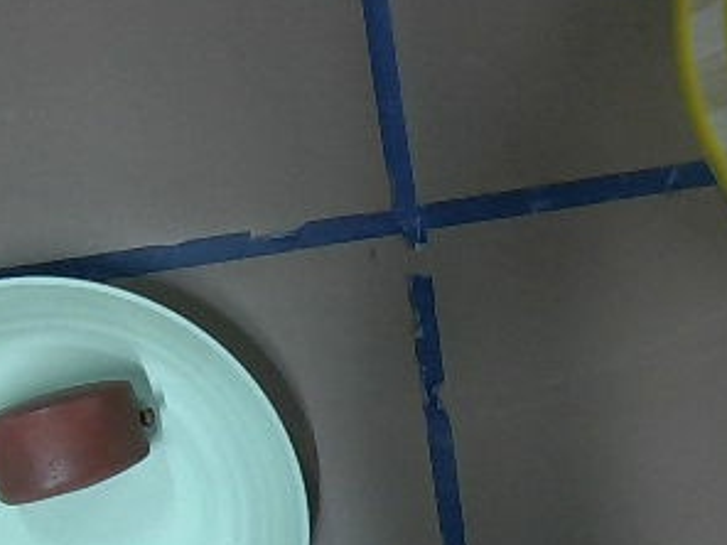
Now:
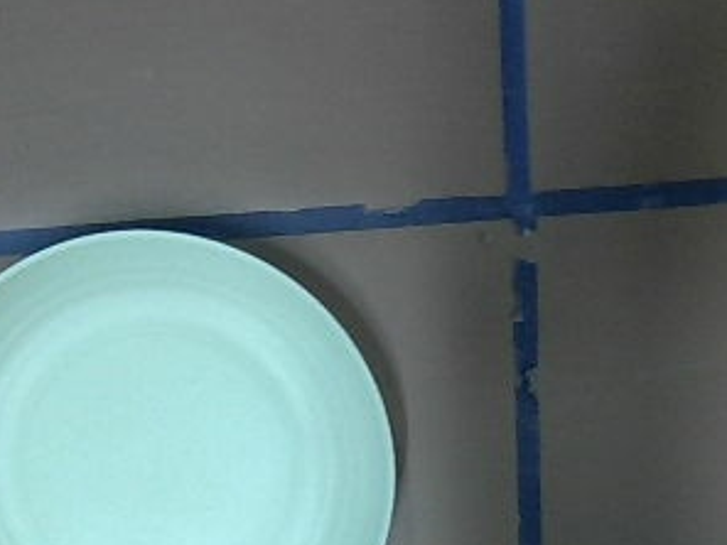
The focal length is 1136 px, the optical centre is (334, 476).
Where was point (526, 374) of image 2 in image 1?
[433, 390]
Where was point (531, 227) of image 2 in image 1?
[422, 240]
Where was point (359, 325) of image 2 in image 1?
[257, 355]
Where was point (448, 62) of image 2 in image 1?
[321, 80]
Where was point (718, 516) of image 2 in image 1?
[642, 516]
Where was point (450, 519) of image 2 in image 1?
[371, 544]
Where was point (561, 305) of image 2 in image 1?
[461, 317]
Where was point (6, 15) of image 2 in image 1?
out of view
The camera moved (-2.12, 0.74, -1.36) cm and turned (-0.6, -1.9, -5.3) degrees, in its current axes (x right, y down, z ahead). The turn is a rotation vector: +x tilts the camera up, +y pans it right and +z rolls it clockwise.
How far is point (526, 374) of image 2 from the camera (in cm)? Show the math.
In image 1: (433, 390)
Lens distortion: small
With the camera's turn undone = (433, 390) rotated by (0.6, 1.9, 5.3) degrees = (479, 389)
Disparity in x = 479 − 526 = -47 px
Pixels from centre = 479 − 334 = 145 px
Depth = (focal length × move right − pixels from centre × move ahead) ÷ disparity = (1136 × (-2.12) − 145 × (-1.36)) ÷ (-47) = (-2408.32 − (-197.2)) ÷ (-47) = -2211.12 ÷ (-47) = 47.0 cm
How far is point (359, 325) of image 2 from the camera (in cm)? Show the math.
In image 1: (257, 355)
Lens distortion: small
With the camera's turn undone = (257, 355) rotated by (0.6, 1.9, 5.3) degrees = (307, 338)
Disparity in x = 307 − 359 = -52 px
Pixels from centre = 307 − 334 = -27 px
Depth = (focal length × move right − pixels from centre × move ahead) ÷ disparity = (1136 × (-2.12) − (-27) × (-1.36)) ÷ (-52) = (-2408.32 − 36.72) ÷ (-52) = -2445.04 ÷ (-52) = 47.0 cm
